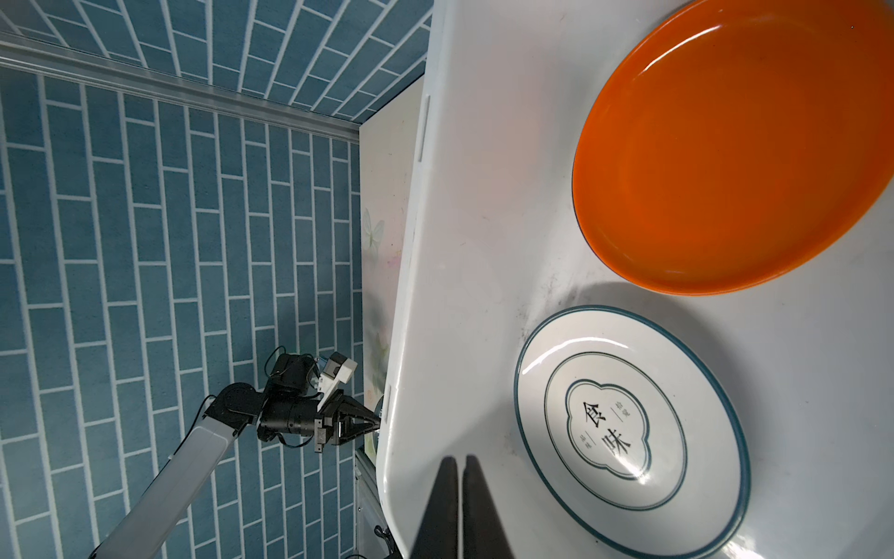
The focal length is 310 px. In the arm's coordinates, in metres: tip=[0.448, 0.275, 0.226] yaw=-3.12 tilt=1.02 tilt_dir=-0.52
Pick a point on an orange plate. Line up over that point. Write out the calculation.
Orange plate: at (734, 160)
Spot straight below the gripper: (687, 370)
Gap right in the image ≈ 0.027 m
Gap up in the image ≈ 0.117 m
Image right, in the arm's axes = (cos(yaw), sin(yaw)) = (cos(-3.12), sin(-3.12)) = (-1.000, -0.022)
Image up, in the arm's axes = (-sin(yaw), cos(yaw)) = (0.022, -1.000)
Move = gap right × image right + gap up × image up = 0.027 × (-1.000, -0.022) + 0.117 × (0.022, -1.000) = (-0.024, -0.118) m
New position = tip + move = (0.448, 0.275) + (-0.024, -0.118) = (0.424, 0.157) m
Distance to move = √((-0.024)² + (-0.118)²) = 0.120 m
Lined up already (within 0.02 m)? 0.120 ≥ 0.02, so no
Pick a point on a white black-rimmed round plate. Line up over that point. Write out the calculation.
White black-rimmed round plate: at (628, 424)
Spot straight below the gripper: (687, 370)
Gap right in the image ≈ -0.042 m
Gap up in the image ≈ -0.049 m
Image right, in the arm's axes = (cos(yaw), sin(yaw)) = (cos(-3.12), sin(-3.12)) = (-1.000, -0.022)
Image up, in the arm's axes = (-sin(yaw), cos(yaw)) = (0.022, -1.000)
Move = gap right × image right + gap up × image up = -0.042 × (-1.000, -0.022) + (-0.049) × (0.022, -1.000) = (0.041, 0.050) m
New position = tip + move = (0.448, 0.275) + (0.041, 0.050) = (0.489, 0.325) m
Distance to move = √(0.041² + 0.050²) = 0.065 m
Lined up already (within 0.02 m)? 0.065 ≥ 0.02, so no
